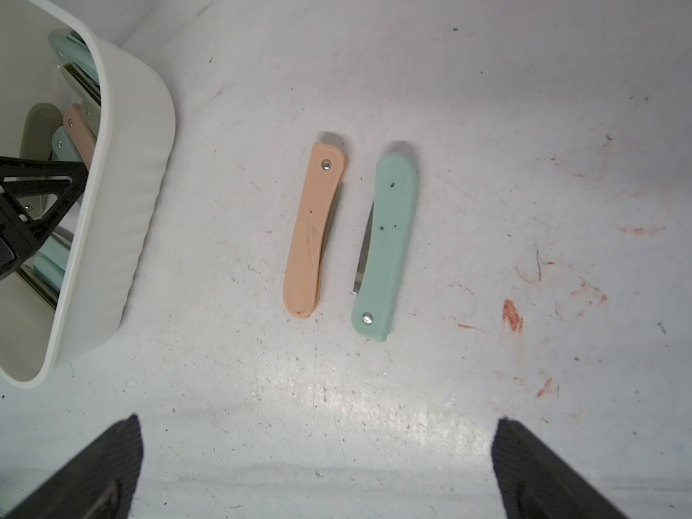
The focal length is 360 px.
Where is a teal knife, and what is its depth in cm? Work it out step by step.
Pixel: (386, 240)
Opposite edges: (367, 337), (402, 154)
Span in pixels = √((402 − 367)² + (337 − 154)²) = 186 px
Actual span ≈ 9.6 cm
Depth = focal length × actual span ÷ span in pixels = 360 × 9.6 ÷ 186 = 18.6 cm
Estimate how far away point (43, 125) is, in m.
0.306
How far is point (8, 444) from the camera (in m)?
0.409
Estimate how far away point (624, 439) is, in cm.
16.6
